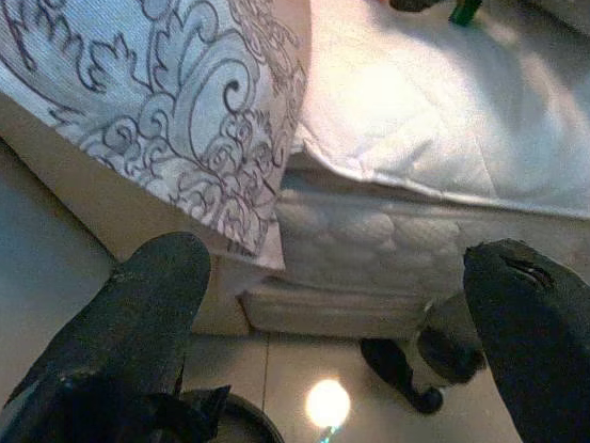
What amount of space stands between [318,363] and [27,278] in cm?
59.1

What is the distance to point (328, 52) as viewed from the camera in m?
0.412

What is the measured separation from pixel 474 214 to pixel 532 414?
0.386 meters

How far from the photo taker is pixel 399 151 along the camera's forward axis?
1.279 feet

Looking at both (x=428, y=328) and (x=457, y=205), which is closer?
(x=457, y=205)

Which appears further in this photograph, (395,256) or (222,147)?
(395,256)

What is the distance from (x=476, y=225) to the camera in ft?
1.457

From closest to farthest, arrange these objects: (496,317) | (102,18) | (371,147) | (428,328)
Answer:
1. (496,317)
2. (102,18)
3. (371,147)
4. (428,328)

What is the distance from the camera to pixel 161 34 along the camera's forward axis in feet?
0.657

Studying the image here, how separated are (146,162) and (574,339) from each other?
200mm

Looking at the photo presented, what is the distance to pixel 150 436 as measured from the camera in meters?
0.071

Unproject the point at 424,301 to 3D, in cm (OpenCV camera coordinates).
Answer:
(18.4, 11.5, 62.5)

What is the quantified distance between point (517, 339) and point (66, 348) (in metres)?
0.074

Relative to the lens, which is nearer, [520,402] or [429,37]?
[520,402]

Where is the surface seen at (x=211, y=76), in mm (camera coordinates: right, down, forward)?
(-45, -78, 235)

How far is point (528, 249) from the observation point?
0.293 ft

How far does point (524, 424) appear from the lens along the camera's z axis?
75 mm

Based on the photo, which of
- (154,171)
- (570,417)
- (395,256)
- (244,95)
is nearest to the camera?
(570,417)

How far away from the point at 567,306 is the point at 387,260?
1.457ft

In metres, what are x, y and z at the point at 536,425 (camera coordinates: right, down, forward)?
(0.040, 0.034, 0.072)

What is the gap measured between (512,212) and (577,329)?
39.9 centimetres

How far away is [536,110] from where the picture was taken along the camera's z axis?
41.4 cm

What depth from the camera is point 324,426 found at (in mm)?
805
